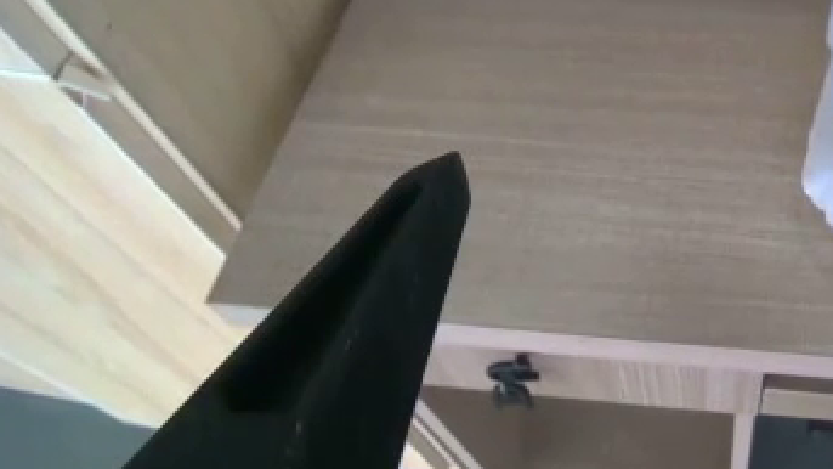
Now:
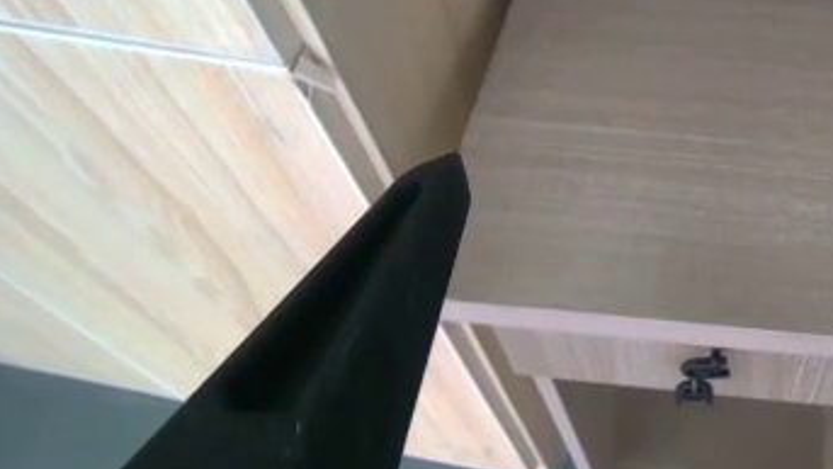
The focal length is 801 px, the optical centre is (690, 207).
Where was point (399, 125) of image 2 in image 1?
[210, 130]
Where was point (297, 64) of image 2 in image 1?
[62, 72]
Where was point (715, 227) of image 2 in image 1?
[518, 230]
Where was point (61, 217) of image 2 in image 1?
out of view
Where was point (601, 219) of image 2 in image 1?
hidden
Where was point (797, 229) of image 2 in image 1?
[600, 231]
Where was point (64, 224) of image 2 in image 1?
out of view
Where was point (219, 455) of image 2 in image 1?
on the gripper
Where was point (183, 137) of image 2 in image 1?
out of view
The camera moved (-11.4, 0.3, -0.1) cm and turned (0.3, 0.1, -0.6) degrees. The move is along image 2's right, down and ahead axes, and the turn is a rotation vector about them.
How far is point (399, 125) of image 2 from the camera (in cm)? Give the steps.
Same point in image 1: (210, 130)
Lens distortion: small
Without the rotation = (210, 130) rotated by (-0.3, -0.1, 0.6) degrees = (209, 129)
Disparity in x = 209 - 399 = -190 px
Pixels from centre = 209 - 690 = -481 px
Depth = (focal length * move right - pixels from centre * move ahead) / disparity = (801 * (-11.4) - (-481) * (-0.1)) / (-190) = (-9131.4 - 48.1) / (-190) = -9179.5 / (-190) = 48.3 cm
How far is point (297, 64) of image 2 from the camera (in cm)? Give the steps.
Same point in image 1: (62, 72)
Lens distortion: small
Without the rotation = (62, 72) rotated by (-0.3, -0.1, 0.6) degrees = (62, 70)
Disparity in x = 62 - 297 = -235 px
Pixels from centre = 62 - 690 = -628 px
Depth = (focal length * move right - pixels from centre * move ahead) / disparity = (801 * (-11.4) - (-628) * (-0.1)) / (-235) = (-9131.4 - 62.8) / (-235) = -9194.2 / (-235) = 39.1 cm
